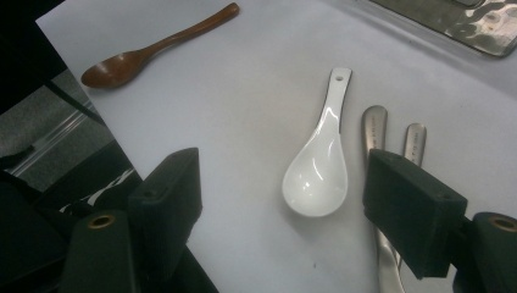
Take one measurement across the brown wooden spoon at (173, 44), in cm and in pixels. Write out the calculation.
True span ≈ 17.3 cm
Edge pixels: (86, 85), (233, 17)
Span in pixels = sqrt((233 - 86)^2 + (85 - 17)^2) = 162 px
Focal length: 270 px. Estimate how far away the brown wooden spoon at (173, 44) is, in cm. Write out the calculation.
Distance from the camera = focal length * true span / span in pixels = 270 * 17.3 / 162 = 28.8 cm
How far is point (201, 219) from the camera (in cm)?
20.2
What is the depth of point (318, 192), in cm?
18.0
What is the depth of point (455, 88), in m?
0.202
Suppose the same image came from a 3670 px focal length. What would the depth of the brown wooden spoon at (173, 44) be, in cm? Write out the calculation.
Distance from the camera = focal length * true span / span in pixels = 3670 * 17.3 / 162 = 391.9 cm
